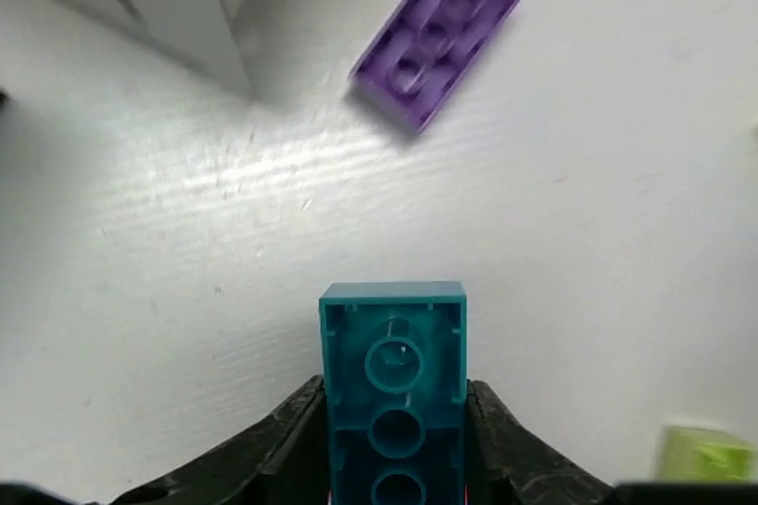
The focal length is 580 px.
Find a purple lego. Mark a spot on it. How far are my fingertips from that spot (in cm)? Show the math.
Where the fingertips would meet: pixel (400, 392), depth ≈ 14.9 cm
Purple lego: pixel (452, 10), depth ≈ 19.8 cm
Ahead = object depth - fingertip depth = 19.8 - 14.9 = 4.9 cm
Right of the fingertips ≈ 1.6 cm
Down from the fingertips ≈ -12.7 cm
Distance = √(ahead² + right² + down²) = √(4.9² + 1.6² + (-12.7)²) = 13.7 cm
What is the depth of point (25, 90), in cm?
19.6
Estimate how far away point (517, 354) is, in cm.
24.3
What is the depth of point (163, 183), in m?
0.209
